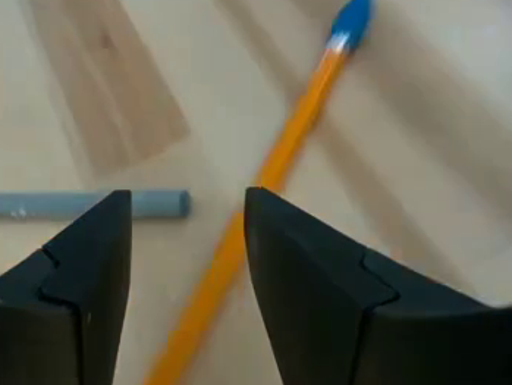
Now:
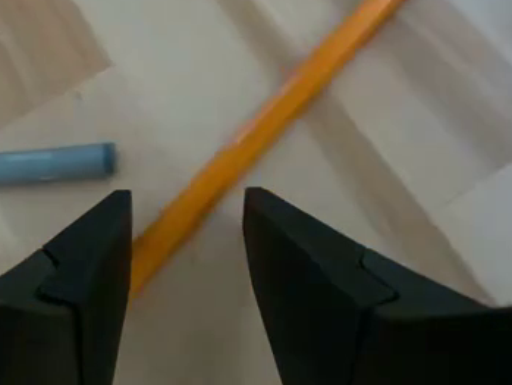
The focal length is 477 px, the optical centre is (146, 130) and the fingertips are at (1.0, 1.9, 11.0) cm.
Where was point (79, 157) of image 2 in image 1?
[162, 200]
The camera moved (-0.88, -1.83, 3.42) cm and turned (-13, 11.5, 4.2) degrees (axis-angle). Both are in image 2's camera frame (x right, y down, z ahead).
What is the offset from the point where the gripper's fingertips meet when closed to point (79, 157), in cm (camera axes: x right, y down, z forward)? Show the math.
Same point in image 1: (162, 200)
Lens distortion: small
With the camera's turn undone = (162, 200) rotated by (13, -11.5, -4.2) degrees = (67, 93)
Parallax in y = 93 − 157 = -64 px
Pixels from centre = 93 − 130 = -37 px
Depth = (focal length × move down − pixels from centre × move ahead) / parallax = (477 × (-1.83) − (-37) × 3.42) / (-64) = (-872.91 − (-126.54)) / (-64) = -746.37 / (-64) = 11.7 cm
Right of the camera = (x − centre x) × depth / focal length = (79 − 146) × 11.7 / 477 = -1.6 cm
Down from the camera = (y − centre y) × depth / focal length = (157 − 130) × 11.7 / 477 = 0.7 cm
Offset = (right, down, depth) − fingertips = (-1.6, 0.7, 11.7) − (1.0, 1.9, 11.0) = (-2.6, -1.2, 0.7) cm
Is that point where the fingertips would close? maybe
